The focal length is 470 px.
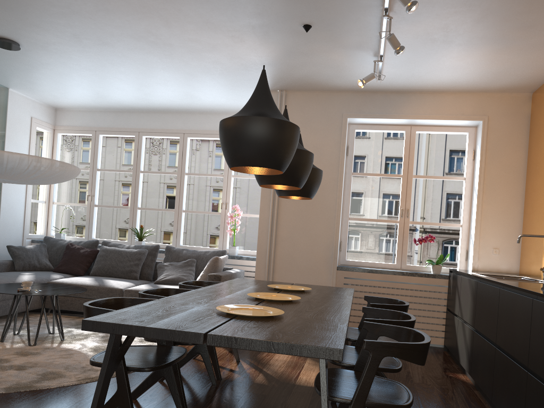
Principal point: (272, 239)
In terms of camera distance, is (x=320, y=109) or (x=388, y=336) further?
(x=320, y=109)

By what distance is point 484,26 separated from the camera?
355 cm

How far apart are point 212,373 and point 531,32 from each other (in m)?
3.50

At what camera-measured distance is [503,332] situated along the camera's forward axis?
3.03 metres

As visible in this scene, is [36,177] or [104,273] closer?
[36,177]

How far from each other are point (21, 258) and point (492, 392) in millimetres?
5444

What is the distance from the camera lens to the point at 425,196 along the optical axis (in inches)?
2012

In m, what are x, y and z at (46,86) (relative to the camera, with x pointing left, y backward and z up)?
(2.85, -5.94, 1.93)

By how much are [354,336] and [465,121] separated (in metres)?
2.99

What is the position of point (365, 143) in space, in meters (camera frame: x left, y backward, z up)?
(-11.15, -55.86, 11.43)

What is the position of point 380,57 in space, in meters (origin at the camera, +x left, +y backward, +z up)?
(-0.98, -4.25, 1.65)

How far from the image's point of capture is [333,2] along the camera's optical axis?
3.36m

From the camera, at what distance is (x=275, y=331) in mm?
2011

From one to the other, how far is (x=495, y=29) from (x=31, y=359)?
4.37m

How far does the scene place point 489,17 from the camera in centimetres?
341

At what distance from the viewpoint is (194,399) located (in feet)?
9.94

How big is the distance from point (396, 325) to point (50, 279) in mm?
4470

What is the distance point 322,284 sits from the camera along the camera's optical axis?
5.34m

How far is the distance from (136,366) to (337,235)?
3387 mm

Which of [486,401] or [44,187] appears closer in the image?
[486,401]

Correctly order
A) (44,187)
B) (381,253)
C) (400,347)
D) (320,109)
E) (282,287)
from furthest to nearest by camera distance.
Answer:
(381,253), (44,187), (320,109), (282,287), (400,347)

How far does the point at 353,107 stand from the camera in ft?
17.4

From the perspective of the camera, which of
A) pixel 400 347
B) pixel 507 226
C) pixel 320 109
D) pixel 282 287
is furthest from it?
pixel 320 109
